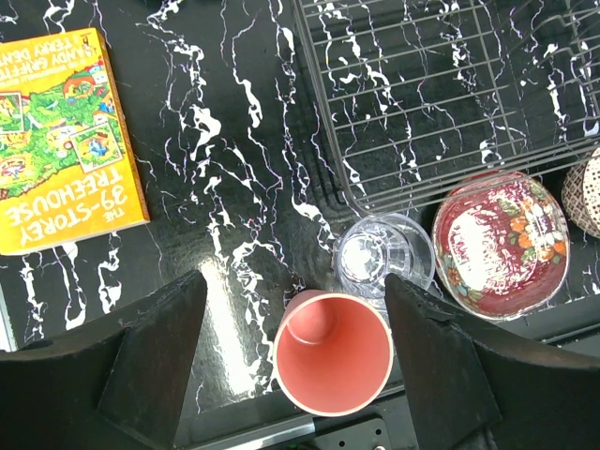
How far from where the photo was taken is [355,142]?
0.398m

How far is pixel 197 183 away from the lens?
38.2cm

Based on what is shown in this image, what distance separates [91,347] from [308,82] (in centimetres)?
37.7

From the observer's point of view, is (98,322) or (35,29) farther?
(35,29)

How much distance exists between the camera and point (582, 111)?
1.388 feet

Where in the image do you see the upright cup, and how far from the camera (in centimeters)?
[333, 355], 33.4 centimeters

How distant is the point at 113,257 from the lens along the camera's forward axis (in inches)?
14.65

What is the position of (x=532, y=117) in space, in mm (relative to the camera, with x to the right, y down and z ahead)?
(266, -128, 417)

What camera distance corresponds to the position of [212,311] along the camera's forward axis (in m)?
0.379

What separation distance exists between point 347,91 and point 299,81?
0.053 metres

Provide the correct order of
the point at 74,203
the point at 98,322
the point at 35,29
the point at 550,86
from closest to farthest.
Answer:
the point at 98,322, the point at 74,203, the point at 35,29, the point at 550,86

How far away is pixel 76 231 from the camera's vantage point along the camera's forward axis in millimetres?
346

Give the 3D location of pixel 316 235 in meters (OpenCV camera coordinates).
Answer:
(0.016, 0.008, 0.391)

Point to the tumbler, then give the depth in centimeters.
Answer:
[382, 254], 39.6 centimeters

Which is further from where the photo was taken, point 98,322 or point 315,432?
point 315,432

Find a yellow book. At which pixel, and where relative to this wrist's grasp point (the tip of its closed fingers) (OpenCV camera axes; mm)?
(62, 141), offset (-229, -104, 199)

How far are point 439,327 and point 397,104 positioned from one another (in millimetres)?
358

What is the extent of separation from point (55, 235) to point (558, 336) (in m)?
0.546

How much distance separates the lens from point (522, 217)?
1.301 feet

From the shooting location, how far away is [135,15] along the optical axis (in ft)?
1.253
